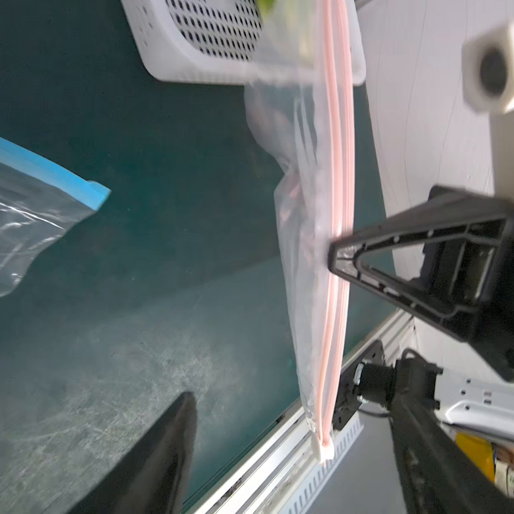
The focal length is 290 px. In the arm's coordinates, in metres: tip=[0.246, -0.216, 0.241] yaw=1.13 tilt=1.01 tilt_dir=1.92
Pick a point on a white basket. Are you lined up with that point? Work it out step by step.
White basket: at (206, 33)
Where the gripper would land, going straight down: (93, 345)
Error right in the picture: about 0.079 m
Error up in the picture: about 0.338 m
Picture right, in the arm's axes = (cos(yaw), sin(yaw)) = (cos(1.13), sin(1.13)) = (0.427, 0.904)
Picture up, in the arm's axes = (-sin(yaw), cos(yaw)) = (-0.904, 0.427)
Move = error right * picture right + error up * picture up = 0.079 * (0.427, 0.904) + 0.338 * (-0.904, 0.427) = (-0.272, 0.216) m
Goal = tip + move = (0.246, -0.216) + (-0.272, 0.216) = (-0.026, 0.000) m
Length of the move = sqrt((-0.272)^2 + 0.216^2) = 0.347 m
Lined up (within 0.02 m)? 0.347 >= 0.02, so no
